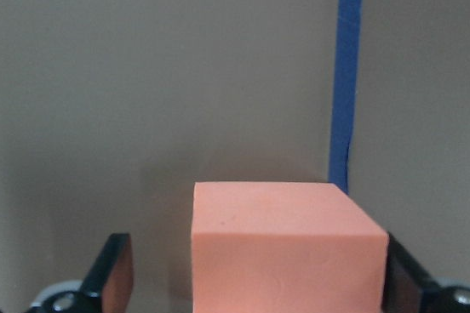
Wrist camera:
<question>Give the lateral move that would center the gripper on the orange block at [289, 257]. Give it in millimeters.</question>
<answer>Right by 11 mm</answer>
